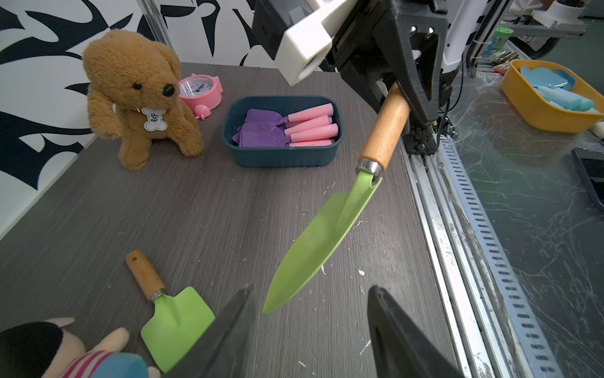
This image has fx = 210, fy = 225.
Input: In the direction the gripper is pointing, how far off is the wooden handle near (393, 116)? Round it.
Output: Approx. 0.10 m.
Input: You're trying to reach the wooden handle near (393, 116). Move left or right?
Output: Right.
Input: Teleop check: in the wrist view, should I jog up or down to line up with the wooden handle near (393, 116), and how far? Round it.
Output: 0.06 m up.
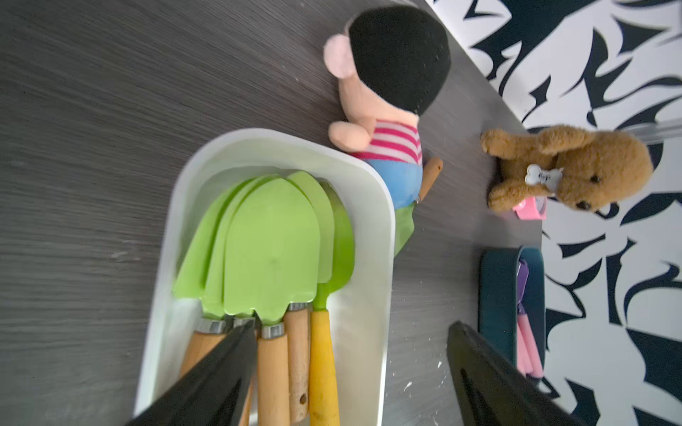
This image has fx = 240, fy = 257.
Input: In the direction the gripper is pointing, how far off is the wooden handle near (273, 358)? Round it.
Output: Approx. 0.04 m.
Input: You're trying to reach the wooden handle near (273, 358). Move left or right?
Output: Left.
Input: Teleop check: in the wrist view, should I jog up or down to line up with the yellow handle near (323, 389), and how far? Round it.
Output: 0.12 m down.
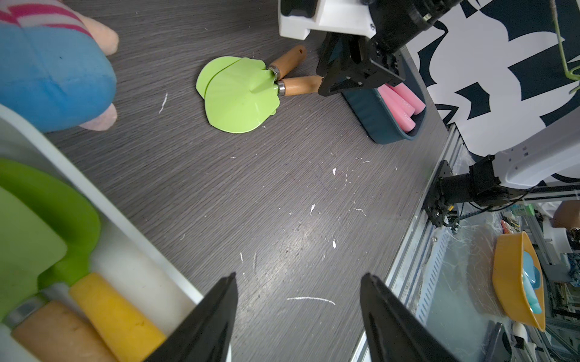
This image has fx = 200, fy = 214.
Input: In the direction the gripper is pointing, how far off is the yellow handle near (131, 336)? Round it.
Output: Approx. 0.01 m.
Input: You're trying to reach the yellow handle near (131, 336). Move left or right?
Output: Left.
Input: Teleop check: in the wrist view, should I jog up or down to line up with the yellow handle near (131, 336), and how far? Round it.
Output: 0.06 m down.
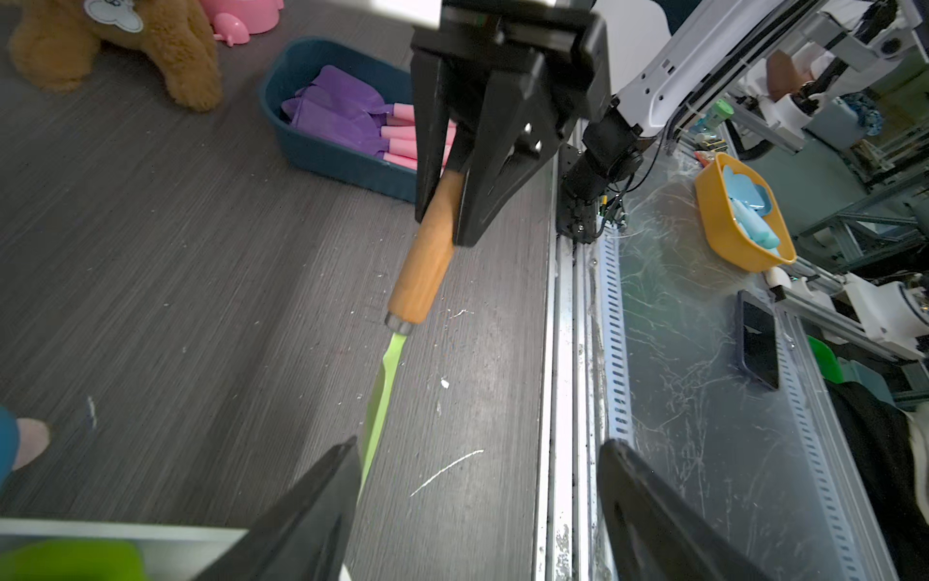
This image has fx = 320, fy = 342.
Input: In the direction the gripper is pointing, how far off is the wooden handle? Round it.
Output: Approx. 0.09 m.
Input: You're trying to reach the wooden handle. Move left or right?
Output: Left.
